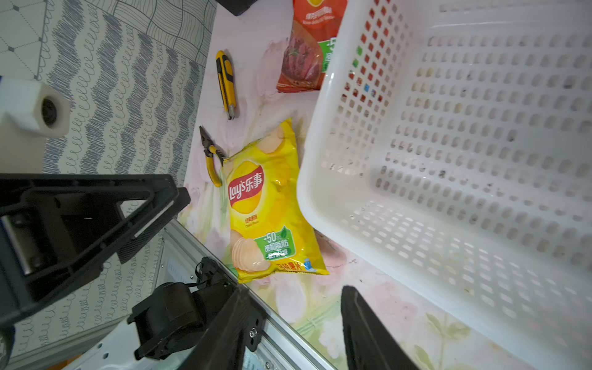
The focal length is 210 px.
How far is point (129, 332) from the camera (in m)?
0.287
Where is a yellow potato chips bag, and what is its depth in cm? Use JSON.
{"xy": [274, 244], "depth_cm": 27.8}
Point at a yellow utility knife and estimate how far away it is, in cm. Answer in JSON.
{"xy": [223, 62], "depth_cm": 44.2}
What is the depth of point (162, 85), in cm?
49.8
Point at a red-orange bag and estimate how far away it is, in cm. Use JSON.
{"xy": [317, 14], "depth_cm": 24.3}
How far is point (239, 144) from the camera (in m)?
0.425
